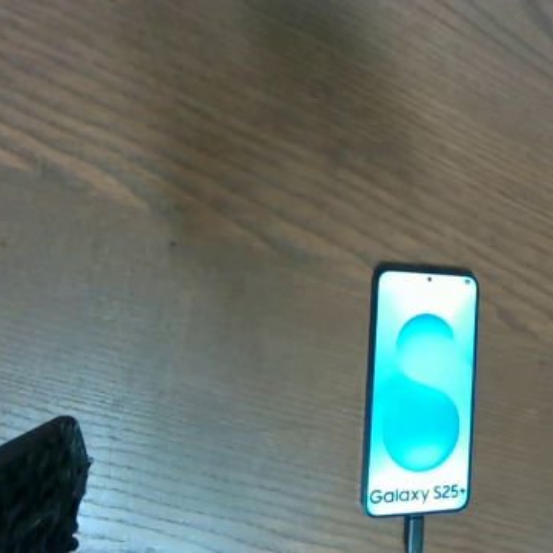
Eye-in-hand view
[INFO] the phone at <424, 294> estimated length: 16 cm
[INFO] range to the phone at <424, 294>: 32 cm
